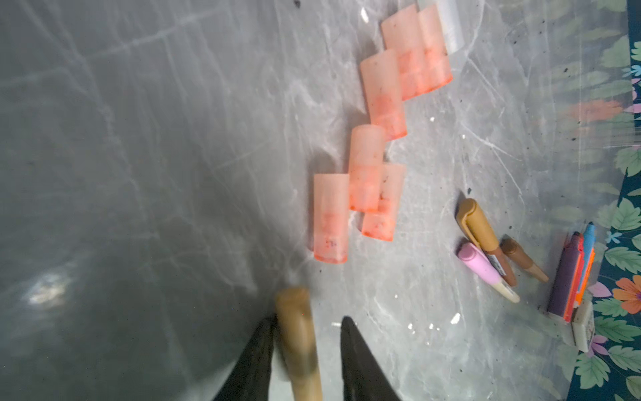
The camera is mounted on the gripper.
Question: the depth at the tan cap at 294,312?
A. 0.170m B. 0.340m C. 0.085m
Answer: C.

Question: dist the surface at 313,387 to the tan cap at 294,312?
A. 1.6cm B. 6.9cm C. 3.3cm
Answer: C.

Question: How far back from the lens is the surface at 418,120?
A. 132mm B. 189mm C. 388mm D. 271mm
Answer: A.

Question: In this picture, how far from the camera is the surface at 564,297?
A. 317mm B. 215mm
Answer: A.

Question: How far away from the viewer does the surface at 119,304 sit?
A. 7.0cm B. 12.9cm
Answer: A.

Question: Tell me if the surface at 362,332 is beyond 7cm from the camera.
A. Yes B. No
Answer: A.

